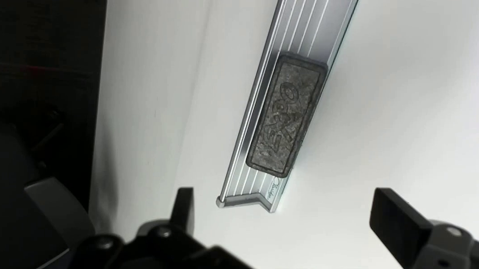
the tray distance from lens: 418mm
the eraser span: 127mm
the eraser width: 52mm
